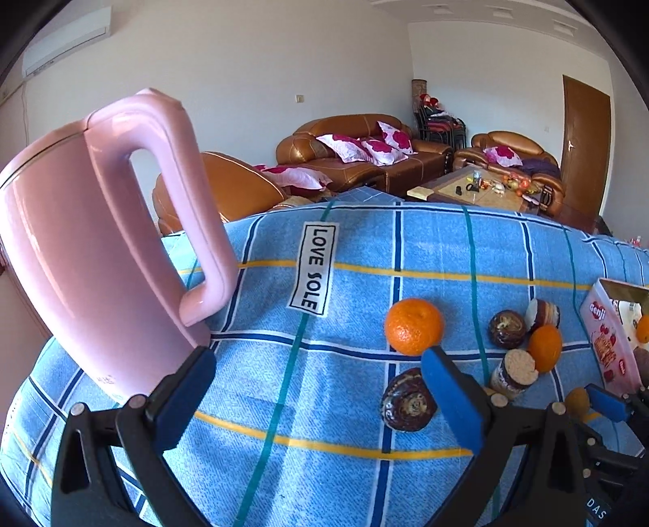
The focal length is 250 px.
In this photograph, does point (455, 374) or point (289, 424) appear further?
point (289, 424)

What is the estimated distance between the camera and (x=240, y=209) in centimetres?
81.0

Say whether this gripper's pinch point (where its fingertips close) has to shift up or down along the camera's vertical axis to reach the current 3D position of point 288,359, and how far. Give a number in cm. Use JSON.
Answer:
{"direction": "down", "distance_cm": 2.9}

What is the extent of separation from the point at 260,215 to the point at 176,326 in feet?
0.552

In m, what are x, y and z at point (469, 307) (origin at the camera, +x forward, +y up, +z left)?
(0.199, -0.028, -0.141)

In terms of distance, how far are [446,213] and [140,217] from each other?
0.280 meters

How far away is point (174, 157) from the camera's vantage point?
0.105 metres

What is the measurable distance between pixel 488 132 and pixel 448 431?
4.281m

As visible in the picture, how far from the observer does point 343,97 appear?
236.8cm

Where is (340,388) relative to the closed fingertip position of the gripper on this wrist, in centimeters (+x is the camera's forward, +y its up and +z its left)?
(3.0, -4.3, -1.7)

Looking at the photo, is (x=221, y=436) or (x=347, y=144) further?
(x=347, y=144)

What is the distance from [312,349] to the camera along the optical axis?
0.625 feet

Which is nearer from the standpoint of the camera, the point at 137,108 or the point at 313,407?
the point at 137,108

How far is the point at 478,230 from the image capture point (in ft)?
0.718

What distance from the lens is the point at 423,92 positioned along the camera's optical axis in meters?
3.012

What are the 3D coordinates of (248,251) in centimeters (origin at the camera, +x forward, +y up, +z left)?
(25.9, 2.7, 7.3)

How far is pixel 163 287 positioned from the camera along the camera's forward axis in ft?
0.513

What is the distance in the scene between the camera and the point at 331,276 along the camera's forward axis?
22.9cm

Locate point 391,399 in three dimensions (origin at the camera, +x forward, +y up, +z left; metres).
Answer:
(0.134, -0.074, -0.045)

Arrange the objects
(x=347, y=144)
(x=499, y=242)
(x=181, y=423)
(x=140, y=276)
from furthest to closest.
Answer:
1. (x=347, y=144)
2. (x=499, y=242)
3. (x=140, y=276)
4. (x=181, y=423)

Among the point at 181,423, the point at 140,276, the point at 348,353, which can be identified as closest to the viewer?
the point at 181,423

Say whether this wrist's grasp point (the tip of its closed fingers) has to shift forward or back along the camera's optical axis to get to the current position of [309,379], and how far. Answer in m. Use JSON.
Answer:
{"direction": "forward", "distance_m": 0.039}

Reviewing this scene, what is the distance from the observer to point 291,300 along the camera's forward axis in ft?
0.734

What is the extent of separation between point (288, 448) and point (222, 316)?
14.6 centimetres

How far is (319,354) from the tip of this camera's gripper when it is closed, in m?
0.061

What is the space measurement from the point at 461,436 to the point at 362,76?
11.608 feet
